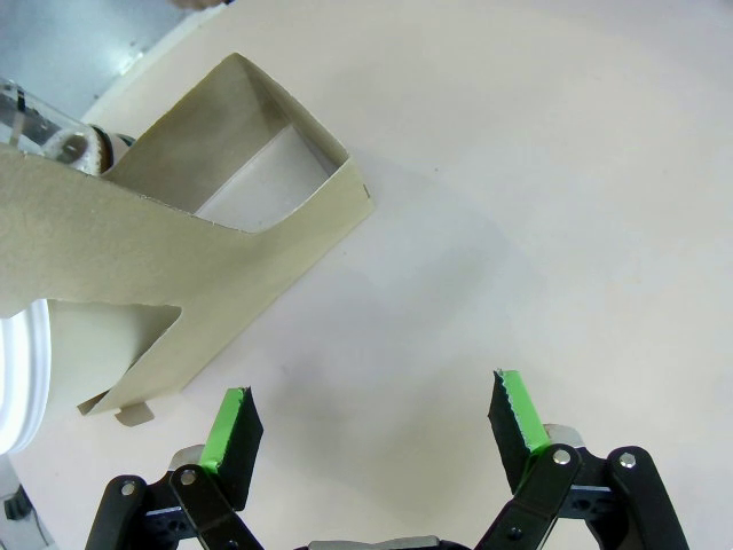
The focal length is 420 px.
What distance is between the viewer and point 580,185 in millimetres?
229

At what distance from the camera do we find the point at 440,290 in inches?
9.34

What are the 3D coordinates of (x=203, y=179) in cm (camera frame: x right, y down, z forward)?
(-9.9, -6.2, 23.5)

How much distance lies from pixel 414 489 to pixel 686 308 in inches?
8.27

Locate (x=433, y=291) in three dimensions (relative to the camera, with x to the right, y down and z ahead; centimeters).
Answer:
(3.9, 0.6, 23.8)

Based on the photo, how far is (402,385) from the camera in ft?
0.775

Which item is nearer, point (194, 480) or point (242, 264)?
point (194, 480)

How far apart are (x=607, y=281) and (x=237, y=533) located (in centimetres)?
23.5

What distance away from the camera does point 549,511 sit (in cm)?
7.0

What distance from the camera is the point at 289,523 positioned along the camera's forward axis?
23.9cm

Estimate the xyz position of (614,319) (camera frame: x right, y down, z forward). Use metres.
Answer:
(0.150, 0.023, 0.220)

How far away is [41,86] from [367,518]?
7.439 feet

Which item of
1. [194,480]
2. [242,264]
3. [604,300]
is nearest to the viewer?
[194,480]

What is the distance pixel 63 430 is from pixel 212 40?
0.347 meters

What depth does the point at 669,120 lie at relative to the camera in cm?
22.1

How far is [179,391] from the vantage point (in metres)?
0.256

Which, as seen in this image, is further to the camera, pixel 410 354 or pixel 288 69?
pixel 288 69

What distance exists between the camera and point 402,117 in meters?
0.248

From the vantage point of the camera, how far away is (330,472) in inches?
9.38

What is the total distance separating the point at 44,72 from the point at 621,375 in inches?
94.67

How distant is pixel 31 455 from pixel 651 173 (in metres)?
0.564

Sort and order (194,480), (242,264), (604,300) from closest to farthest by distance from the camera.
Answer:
(194,480)
(242,264)
(604,300)
